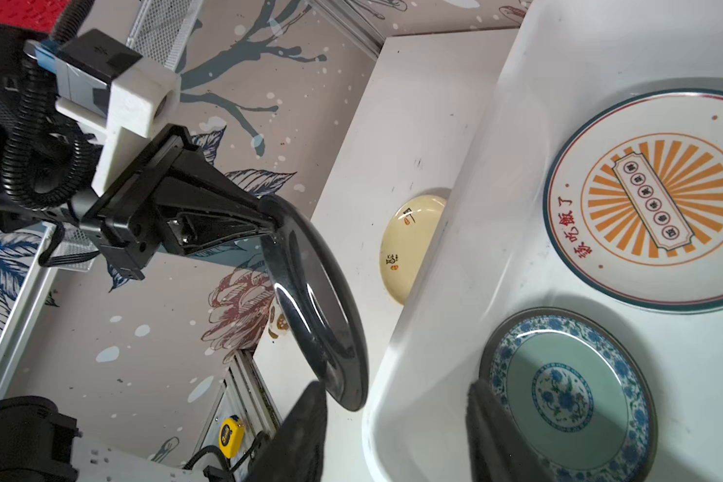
Does the orange sunburst plate located at [679, 199] come before or after the image centre in a right-to-left scan? -> before
Drag the teal patterned plate located at [567, 392] horizontally toward the nearest side edge of the frame. Which of its sides is at the back, right or left? -> left
